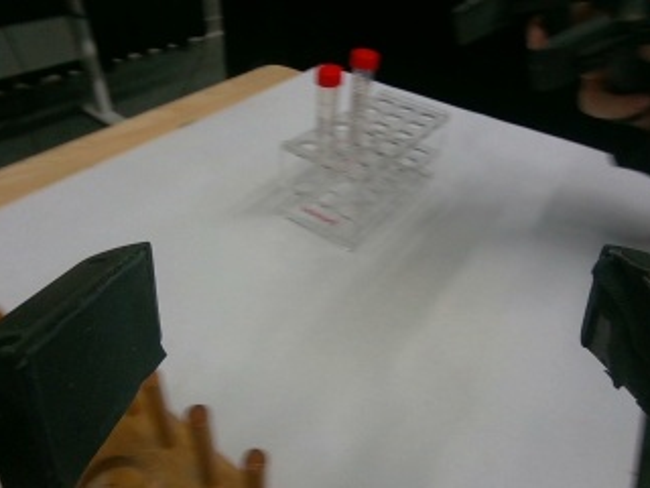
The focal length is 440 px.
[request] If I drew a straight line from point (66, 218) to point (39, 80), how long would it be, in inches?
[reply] about 80.9 inches
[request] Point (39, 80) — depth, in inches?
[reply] about 78.3 inches
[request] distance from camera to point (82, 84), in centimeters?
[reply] about 204.5 centimeters
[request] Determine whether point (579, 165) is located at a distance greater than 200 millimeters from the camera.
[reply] yes
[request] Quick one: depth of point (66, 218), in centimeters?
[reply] about 38.3 centimeters
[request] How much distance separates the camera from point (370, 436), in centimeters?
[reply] about 25.3 centimeters
